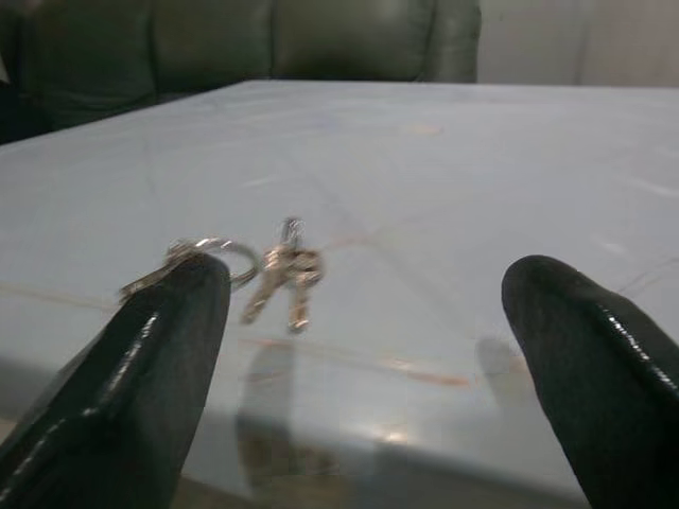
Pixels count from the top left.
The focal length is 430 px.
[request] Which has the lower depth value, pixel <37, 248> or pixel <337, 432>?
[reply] pixel <337, 432>
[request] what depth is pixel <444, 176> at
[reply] 31.5 centimeters
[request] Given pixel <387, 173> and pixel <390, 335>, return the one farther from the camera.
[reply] pixel <387, 173>
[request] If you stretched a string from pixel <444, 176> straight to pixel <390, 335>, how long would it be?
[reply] 18.7 centimeters
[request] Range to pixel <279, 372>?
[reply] 14.5 centimeters
